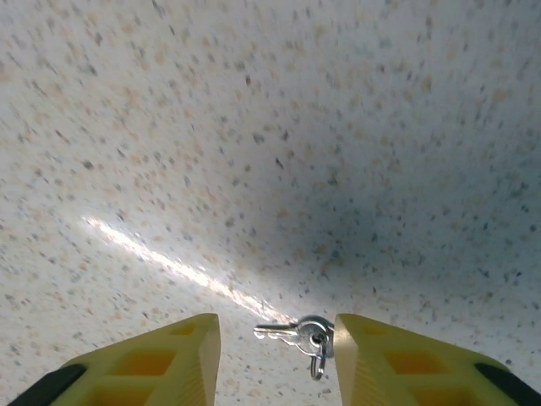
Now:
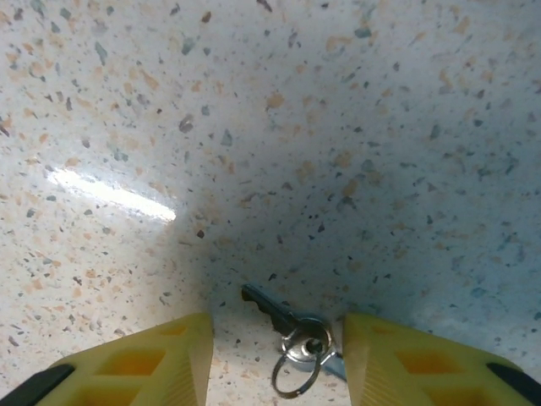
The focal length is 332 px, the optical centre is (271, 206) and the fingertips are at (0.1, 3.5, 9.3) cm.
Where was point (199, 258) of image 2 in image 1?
[228, 305]
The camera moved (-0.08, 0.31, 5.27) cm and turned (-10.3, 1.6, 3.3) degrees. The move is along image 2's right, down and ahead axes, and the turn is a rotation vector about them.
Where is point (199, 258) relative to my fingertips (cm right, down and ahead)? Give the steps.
Match in image 1: (228, 305)
Lens distortion: small
Corrected for the turn = (228, 305) rotated by (10.3, -1.6, -3.3) degrees = (224, 245)
Disparity in x = 224 − 199 = 25 px
Pixels from centre = 224 − 271 = -47 px
Depth = (focal length × move right − pixels from centre × move ahead) / disparity = (332 × (-0.08) − (-47) × 5.27) / 25 = (-26.56 − (-247.69)) / 25 = 221.13 / 25 = 8.8 cm
Right of the camera = (x − centre x) × depth / focal length = (199 − 271) × 8.8 / 332 = -1.9 cm
Down from the camera = (y − centre y) × depth / focal length = (258 − 206) × 8.8 / 332 = 1.4 cm
From the fingertips = (right, down, depth) − fingertips = (-1.9, 1.4, 8.8) − (0.1, 3.5, 9.3) = (-2.0, -2.1, -0.5) cm
Between the fingers? no
